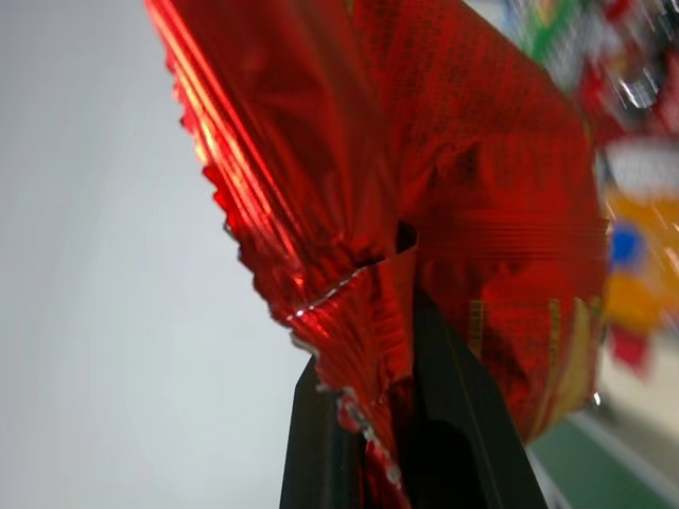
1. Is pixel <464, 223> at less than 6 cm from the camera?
No.
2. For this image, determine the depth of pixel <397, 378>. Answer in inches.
2.6 in.
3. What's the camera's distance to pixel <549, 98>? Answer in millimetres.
106 mm.
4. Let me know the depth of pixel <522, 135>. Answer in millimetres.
104 mm.
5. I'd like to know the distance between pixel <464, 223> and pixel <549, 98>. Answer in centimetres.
4.0 cm.
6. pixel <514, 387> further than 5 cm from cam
Yes.
